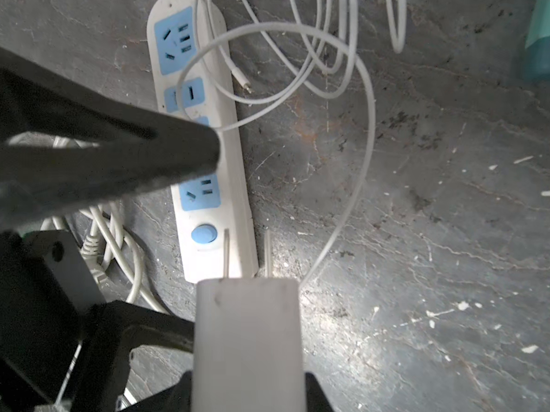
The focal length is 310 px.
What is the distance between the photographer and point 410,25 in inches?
7.18

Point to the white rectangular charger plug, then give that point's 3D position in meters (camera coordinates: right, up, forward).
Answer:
(244, 325), at (-0.008, -0.028, 0.077)

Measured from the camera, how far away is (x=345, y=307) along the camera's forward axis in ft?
0.715

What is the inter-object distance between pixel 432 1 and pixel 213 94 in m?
0.134

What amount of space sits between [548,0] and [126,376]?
243 mm

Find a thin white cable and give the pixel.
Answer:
[371, 122]

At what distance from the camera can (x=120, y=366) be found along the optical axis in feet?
0.446

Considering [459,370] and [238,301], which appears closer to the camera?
[238,301]

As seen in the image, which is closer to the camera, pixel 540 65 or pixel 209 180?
pixel 540 65

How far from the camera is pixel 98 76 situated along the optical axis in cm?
27.5

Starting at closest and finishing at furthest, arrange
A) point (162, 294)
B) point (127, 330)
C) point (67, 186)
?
point (67, 186), point (127, 330), point (162, 294)

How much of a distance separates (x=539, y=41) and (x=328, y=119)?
10.2 centimetres

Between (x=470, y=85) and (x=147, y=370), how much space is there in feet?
1.111

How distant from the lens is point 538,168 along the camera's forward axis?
0.171 m

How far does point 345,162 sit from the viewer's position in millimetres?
205

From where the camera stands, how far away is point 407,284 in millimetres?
201

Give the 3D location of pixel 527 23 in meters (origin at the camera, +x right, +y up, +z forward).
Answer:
(0.124, 0.084, 0.165)

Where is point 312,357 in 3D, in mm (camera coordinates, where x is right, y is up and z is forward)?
(26, -105, 232)

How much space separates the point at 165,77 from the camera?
214 mm
